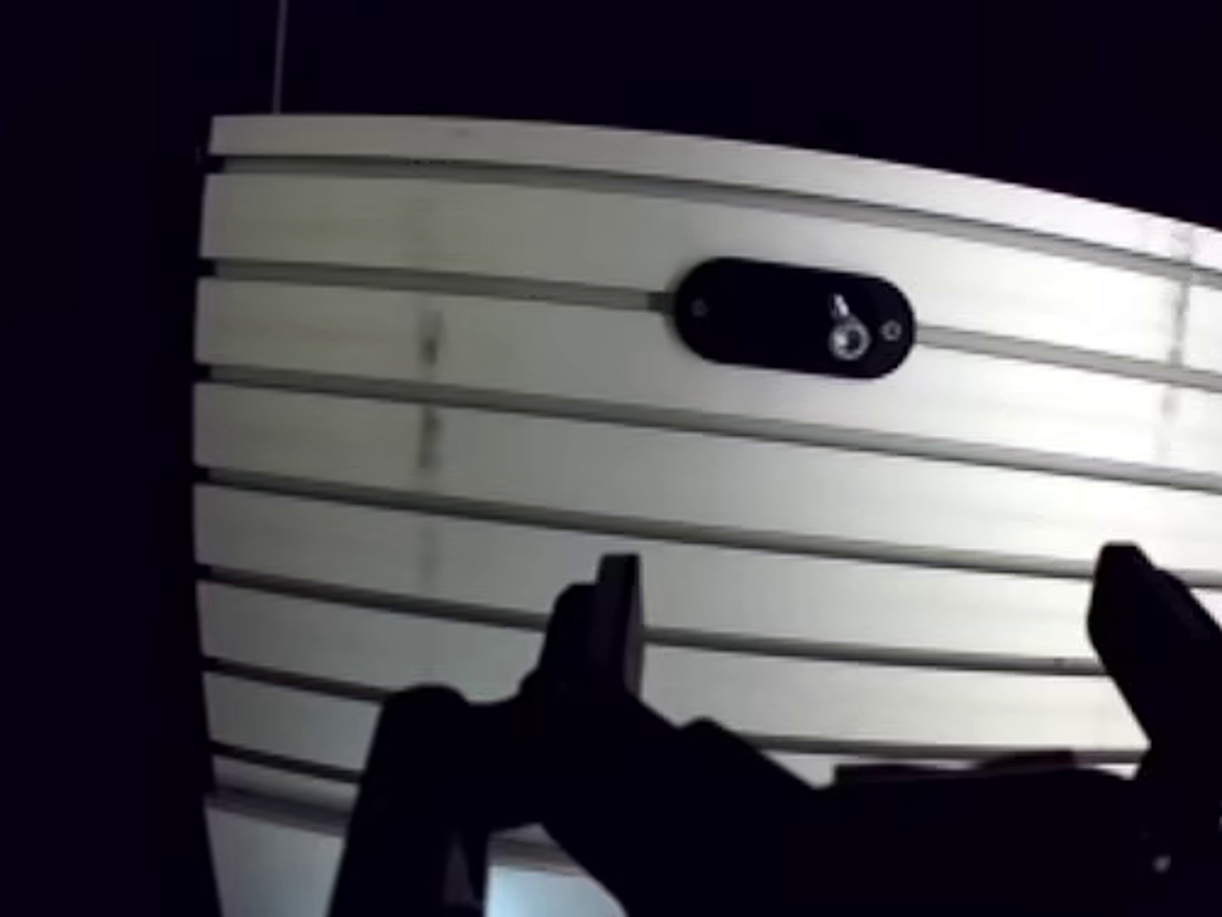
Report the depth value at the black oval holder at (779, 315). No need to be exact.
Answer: approximately 15 inches
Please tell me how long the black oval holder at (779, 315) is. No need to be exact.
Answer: approximately 4 inches
